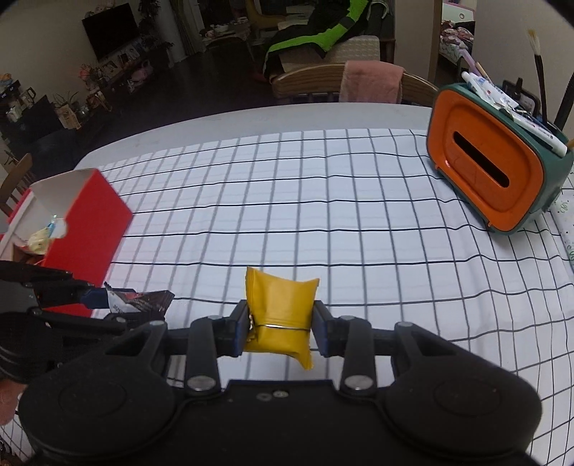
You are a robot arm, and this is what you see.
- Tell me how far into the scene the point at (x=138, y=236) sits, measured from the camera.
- About 36.0 centimeters from the camera.
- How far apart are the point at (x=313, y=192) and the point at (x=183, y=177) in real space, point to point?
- It's about 22.1 centimeters.
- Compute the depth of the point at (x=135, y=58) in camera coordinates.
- Roughly 268.1 centimeters.
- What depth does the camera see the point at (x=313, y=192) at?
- I'd say 35.2 centimeters.
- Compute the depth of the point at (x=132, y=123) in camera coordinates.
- 224.1 centimeters.
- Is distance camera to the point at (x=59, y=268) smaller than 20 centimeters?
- no
